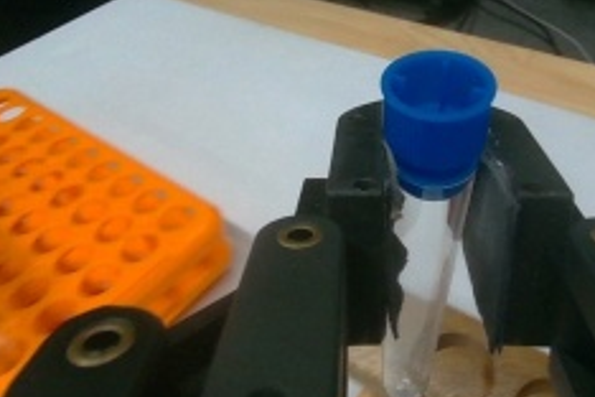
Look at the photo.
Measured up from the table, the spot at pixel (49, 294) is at 4.9 cm.
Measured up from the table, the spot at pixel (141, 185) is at 4.8 cm.
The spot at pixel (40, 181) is 4.5 cm above the table.
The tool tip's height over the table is 17.3 cm.
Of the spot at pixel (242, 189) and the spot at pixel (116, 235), the spot at pixel (242, 189) is lower.
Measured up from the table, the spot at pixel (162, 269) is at 4.6 cm.
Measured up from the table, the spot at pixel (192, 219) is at 4.2 cm.
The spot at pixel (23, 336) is 4.8 cm above the table.
